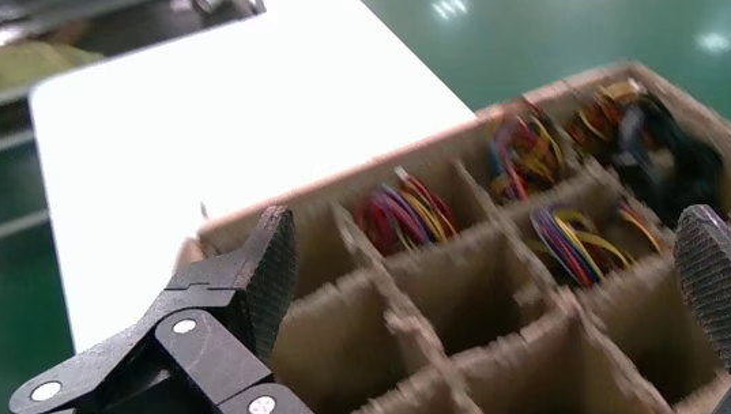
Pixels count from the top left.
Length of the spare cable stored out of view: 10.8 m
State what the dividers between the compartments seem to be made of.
Cardboard

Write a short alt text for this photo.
A robot gripper hovers over a partitioned box holding coiled bundles of colourful wires.

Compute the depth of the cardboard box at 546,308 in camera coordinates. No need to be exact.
15 inches.

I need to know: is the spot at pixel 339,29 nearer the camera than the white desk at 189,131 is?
No.

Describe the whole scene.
A divided box sits beside a bright white surface, with bundles of multicoloured wires in some of its compartments and others looking empty. Dark gripper fingers reach in from the lower left and the right edge. A shiny green floor shows in the background.

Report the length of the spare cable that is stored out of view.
The spare cable stored out of view is 10.8 m long.

